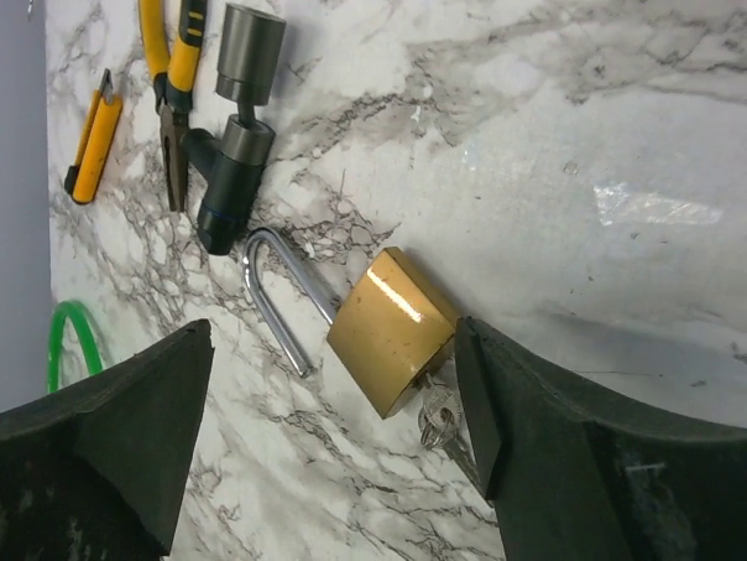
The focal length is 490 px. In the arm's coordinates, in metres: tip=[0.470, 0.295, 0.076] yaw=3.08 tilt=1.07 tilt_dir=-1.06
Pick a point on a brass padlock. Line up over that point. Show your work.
Brass padlock: at (391, 332)
Going straight down, the gripper lands at: (420, 315)
Gap right in the image ≈ -0.014 m
Gap up in the image ≈ -0.008 m
Image right, in the arm's axes = (cos(yaw), sin(yaw)) = (cos(3.08), sin(3.08)) = (-0.998, 0.062)
Image up, in the arm's axes = (-sin(yaw), cos(yaw)) = (-0.062, -0.998)
Move = gap right · image right + gap up · image up = -0.014 · (-0.998, 0.062) + (-0.008) · (-0.062, -0.998) = (0.014, 0.007) m
New position = tip + move = (0.470, 0.295) + (0.014, 0.007) = (0.484, 0.302) m
Distance to move = √(0.014² + 0.007²) = 0.016 m
Lined up to begin with (within 0.02 m)? 0.016 < 0.02, so yes
